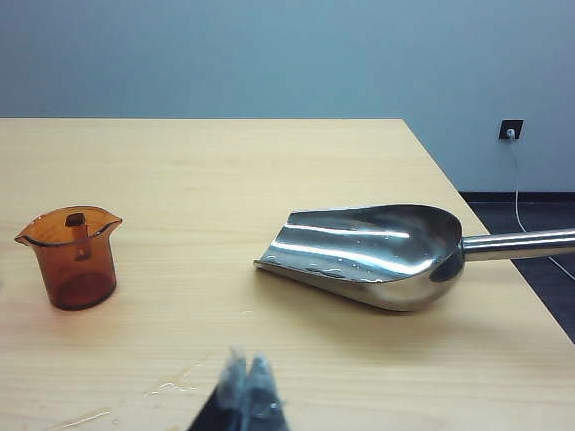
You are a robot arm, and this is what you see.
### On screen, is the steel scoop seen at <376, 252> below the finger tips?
No.

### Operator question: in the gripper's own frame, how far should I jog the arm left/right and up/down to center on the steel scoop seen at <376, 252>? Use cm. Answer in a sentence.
The alignment correction needed for the steel scoop seen at <376, 252> in gripper coordinates is 7.8 centimeters right and 17.5 centimeters down.

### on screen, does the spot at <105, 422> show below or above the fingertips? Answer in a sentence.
The spot at <105, 422> appears below the fingertips in the image.

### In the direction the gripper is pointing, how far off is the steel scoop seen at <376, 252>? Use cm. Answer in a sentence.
Along where the gripper points, the separation between its tips and the steel scoop seen at <376, 252> is 25.2 centimeters.

